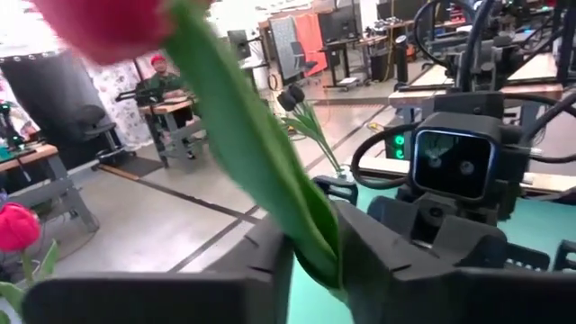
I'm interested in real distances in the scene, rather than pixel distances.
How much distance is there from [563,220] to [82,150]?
5.12 m

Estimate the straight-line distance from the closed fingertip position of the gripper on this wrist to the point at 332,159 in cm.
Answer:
61.7

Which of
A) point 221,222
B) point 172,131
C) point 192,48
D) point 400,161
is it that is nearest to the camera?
point 192,48

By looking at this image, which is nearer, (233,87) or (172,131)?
(233,87)

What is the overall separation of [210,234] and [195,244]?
0.14 m

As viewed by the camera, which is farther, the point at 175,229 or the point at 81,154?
the point at 81,154

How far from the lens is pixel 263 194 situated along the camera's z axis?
0.08 metres

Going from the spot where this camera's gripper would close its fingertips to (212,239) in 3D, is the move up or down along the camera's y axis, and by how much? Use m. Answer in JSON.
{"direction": "down", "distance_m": 0.556}

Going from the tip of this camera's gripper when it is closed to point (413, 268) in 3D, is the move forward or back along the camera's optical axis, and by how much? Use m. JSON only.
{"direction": "back", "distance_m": 0.050}

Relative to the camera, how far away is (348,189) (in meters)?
0.21

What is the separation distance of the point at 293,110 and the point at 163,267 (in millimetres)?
1835

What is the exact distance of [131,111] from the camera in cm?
451.6

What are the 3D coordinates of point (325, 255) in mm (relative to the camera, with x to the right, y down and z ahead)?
(11, 27, 88)

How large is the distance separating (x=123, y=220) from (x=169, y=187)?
2.043 ft

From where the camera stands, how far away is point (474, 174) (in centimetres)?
16.9

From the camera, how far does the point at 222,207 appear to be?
2658mm

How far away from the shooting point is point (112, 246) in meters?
2.42

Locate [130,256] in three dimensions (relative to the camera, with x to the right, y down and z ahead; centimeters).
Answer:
(-123.3, 70.5, 223.3)

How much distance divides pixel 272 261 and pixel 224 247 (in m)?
2.19

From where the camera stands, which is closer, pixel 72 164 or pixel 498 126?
pixel 498 126

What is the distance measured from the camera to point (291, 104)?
645mm

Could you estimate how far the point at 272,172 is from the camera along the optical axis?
0.237ft

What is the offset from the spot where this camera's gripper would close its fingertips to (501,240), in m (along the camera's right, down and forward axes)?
(0.092, 0.018, 0.030)

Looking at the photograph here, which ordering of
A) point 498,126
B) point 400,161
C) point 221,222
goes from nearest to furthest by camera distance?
point 498,126 < point 400,161 < point 221,222

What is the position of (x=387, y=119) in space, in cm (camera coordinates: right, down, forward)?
(131.5, -61.2, 392.7)

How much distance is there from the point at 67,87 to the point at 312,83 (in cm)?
444.2

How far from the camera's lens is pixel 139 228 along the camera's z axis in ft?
8.51
